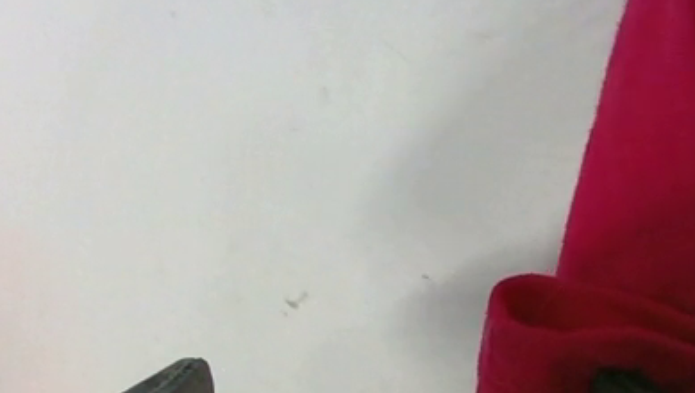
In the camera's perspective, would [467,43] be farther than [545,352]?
Yes

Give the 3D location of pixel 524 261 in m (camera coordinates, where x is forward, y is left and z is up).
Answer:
(0.148, -0.034, -0.013)

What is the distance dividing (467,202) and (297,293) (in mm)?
59

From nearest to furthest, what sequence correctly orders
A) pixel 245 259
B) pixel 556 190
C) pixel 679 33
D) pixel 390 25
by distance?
pixel 679 33
pixel 556 190
pixel 390 25
pixel 245 259

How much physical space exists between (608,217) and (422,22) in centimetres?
5.7

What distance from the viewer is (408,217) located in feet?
0.55

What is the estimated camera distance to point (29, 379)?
0.32m

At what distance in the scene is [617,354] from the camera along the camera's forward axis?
127 millimetres

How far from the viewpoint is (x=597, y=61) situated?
13.4cm

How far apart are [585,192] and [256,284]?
3.98 inches

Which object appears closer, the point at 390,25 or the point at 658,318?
the point at 658,318

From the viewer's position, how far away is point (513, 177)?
0.15 metres

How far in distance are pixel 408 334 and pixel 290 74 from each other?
6.9cm

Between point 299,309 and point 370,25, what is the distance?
7.2 cm

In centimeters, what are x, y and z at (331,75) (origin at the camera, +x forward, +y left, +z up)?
(18.2, 0.3, 2.7)

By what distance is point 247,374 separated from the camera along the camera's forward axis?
0.21 metres

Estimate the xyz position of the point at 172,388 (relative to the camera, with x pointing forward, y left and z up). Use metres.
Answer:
(0.126, 0.028, -0.031)

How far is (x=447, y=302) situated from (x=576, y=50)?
5.7cm

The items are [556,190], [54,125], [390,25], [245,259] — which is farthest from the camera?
[54,125]

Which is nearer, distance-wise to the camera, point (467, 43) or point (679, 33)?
point (679, 33)

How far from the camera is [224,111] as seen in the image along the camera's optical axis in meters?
0.21

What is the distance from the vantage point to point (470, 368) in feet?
0.52

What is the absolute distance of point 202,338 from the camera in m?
0.23
